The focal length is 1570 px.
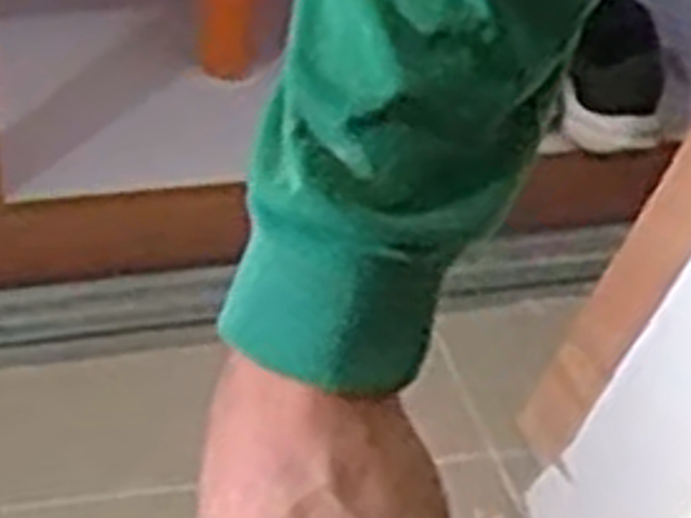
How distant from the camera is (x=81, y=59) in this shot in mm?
1734

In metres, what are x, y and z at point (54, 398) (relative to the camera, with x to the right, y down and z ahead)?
(-0.273, 0.132, 1.459)

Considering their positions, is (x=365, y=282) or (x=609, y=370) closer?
(x=365, y=282)

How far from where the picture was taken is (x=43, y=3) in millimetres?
1698

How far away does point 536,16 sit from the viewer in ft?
1.468

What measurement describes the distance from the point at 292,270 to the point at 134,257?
116.9cm

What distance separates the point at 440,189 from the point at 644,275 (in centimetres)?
89.2

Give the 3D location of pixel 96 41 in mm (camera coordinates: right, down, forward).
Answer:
(-280, -246, 1751)

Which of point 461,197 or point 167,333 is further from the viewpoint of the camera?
point 167,333

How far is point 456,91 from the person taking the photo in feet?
1.459

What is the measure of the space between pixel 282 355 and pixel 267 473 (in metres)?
0.036

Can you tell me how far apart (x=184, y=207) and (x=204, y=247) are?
0.049 m

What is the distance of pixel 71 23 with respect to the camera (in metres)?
1.727

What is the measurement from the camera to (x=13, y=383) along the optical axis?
57.65 inches

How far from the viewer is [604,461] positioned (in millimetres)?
1357

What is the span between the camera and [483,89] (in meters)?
0.449

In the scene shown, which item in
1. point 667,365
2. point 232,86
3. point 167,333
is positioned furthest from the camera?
point 232,86

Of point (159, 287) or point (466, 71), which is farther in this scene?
point (159, 287)

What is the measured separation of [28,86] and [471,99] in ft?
4.213

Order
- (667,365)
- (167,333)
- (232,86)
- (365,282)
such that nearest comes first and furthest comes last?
(365,282) → (667,365) → (167,333) → (232,86)

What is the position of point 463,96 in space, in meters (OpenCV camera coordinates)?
(0.033, -0.045, 0.447)

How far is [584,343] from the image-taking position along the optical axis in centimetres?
135.3

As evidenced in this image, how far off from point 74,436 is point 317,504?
3.315 ft
